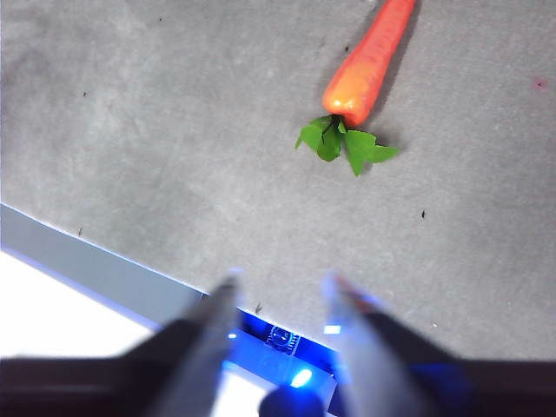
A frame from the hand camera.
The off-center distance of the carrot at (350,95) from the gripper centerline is 5.3cm to the right.
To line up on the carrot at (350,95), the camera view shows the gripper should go up.
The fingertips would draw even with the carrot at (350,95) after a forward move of 20.6cm.
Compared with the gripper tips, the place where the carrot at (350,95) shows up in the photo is higher.
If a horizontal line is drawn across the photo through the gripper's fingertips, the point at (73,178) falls above it.
